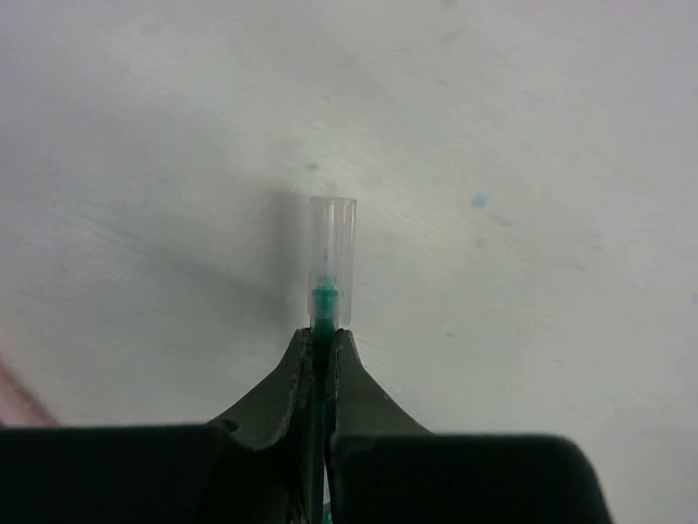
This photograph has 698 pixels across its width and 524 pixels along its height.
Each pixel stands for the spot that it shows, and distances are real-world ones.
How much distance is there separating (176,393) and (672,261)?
27.4 centimetres

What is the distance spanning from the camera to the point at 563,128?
203mm

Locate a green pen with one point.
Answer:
[324, 297]

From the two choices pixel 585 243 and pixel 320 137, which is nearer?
pixel 320 137

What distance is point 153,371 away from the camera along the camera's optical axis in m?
0.170

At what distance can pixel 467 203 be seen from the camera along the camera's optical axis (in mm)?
196

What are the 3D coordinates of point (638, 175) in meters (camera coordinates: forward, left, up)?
(0.224, -0.150, 0.048)

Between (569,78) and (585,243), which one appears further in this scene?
(585,243)

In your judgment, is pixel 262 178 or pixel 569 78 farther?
pixel 569 78

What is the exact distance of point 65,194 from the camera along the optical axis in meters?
0.147

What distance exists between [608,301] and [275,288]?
185mm

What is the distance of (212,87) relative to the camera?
0.504ft

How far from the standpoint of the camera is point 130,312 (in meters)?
0.162

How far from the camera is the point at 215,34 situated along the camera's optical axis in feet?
0.493

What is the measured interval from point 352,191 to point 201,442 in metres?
0.153

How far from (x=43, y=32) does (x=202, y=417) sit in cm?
15.1

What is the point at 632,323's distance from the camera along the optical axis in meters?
0.247

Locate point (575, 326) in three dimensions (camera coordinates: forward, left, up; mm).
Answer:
(234, -121, -34)
